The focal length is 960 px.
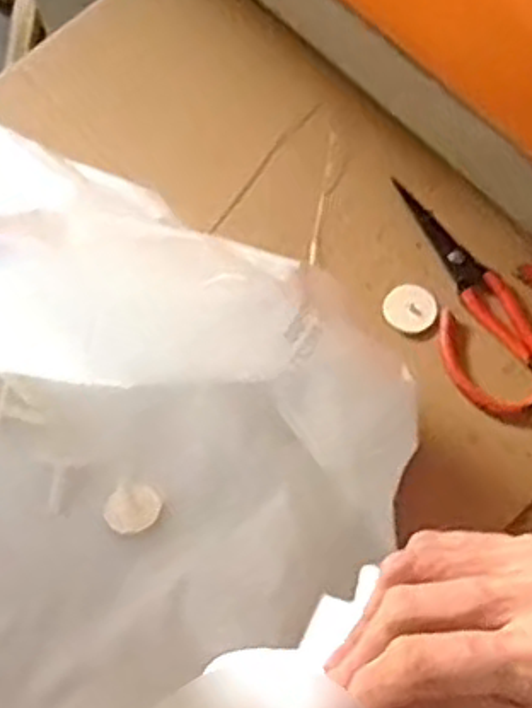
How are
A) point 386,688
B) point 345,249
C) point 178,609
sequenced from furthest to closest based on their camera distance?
point 345,249
point 178,609
point 386,688

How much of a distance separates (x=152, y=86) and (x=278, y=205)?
4.99 inches

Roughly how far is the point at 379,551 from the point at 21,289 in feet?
0.85

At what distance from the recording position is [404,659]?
10.52 inches

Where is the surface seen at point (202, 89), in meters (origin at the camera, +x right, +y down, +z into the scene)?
(-0.043, -0.188, 0.733)

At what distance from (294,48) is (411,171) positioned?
12.1cm

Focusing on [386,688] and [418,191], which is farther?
[418,191]

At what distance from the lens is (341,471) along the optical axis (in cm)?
60.9

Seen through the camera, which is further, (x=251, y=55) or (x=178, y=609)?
(x=251, y=55)

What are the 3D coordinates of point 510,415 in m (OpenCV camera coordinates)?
(0.168, 0.042, 0.642)

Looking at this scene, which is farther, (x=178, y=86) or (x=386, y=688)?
(x=178, y=86)

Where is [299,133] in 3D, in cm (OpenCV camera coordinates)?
(2.6, -15.7, 71.9)

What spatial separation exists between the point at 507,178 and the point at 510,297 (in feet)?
0.28

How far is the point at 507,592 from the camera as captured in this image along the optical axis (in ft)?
0.90

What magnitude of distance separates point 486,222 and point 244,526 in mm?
279

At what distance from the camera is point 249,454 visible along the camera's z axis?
2.087ft

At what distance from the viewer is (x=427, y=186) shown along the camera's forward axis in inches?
27.77

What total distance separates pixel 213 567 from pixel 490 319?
25.7 centimetres

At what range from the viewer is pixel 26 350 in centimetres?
56.4

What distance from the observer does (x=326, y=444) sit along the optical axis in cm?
61.4

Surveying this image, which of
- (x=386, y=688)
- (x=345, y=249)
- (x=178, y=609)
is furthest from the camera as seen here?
(x=345, y=249)

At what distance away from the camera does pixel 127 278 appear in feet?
1.65

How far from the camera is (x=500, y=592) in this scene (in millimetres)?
276
